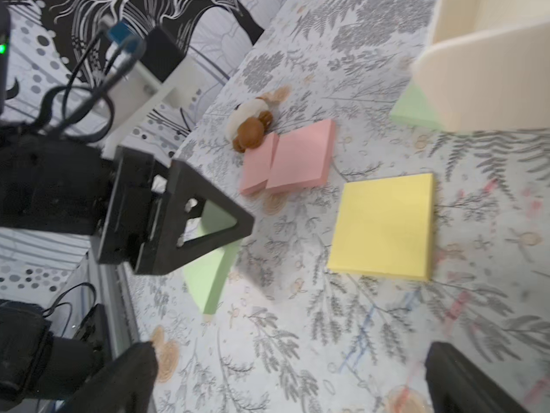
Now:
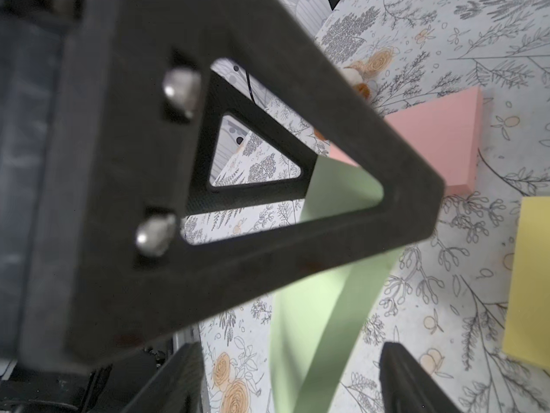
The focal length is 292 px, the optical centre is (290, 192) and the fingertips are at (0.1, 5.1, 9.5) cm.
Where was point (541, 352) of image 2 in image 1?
[343, 262]
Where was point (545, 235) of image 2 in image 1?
[351, 203]
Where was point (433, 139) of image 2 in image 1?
[306, 152]
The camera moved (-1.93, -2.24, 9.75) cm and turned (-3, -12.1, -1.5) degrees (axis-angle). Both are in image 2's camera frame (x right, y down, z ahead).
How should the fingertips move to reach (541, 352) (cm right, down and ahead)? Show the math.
In image 1: (343, 262)
Lens distortion: small
Corrected for the turn = (343, 262) rotated by (3, 12.1, 1.5) degrees = (407, 252)
Parallax in x = 407 - 541 = -134 px
Pixels from centre = 407 - 290 = 117 px
Depth = (focal length * move right - pixels from centre * move ahead) / parallax = (292 * (-1.93) - 117 * 9.75) / (-134) = (-563.56 - 1140.75) / (-134) = -1704.31 / (-134) = 12.7 cm
Right of the camera: about 10.9 cm
Down from the camera: about 6.5 cm
Offset = (right, down, depth) - fingertips = (10.9, 6.5, 12.7) - (0.1, 5.1, 9.5) = (10.8, 1.4, 3.2) cm
Would the fingertips close on that exact spot? no
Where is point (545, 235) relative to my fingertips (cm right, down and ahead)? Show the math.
In image 1: (351, 203)
Lens distortion: small
Corrected for the turn = (351, 203) rotated by (3, 12.1, 1.5) degrees = (419, 190)
Parallax in x = 419 - 545 = -126 px
Pixels from centre = 419 - 290 = 129 px
Depth = (focal length * move right - pixels from centre * move ahead) / parallax = (292 * (-1.93) - 129 * 9.75) / (-126) = (-563.56 - 1257.75) / (-126) = -1821.31 / (-126) = 14.5 cm
Right of the camera = (x - centre x) * depth / focal length = (545 - 290) * 14.5 / 292 = 12.7 cm
Down from the camera = (y - centre y) * depth / focal length = (235 - 192) * 14.5 / 292 = 2.1 cm
Offset = (right, down, depth) - fingertips = (12.7, 2.1, 14.5) - (0.1, 5.1, 9.5) = (12.6, -3.0, 5.0) cm
Would the fingertips close on that exact spot? no
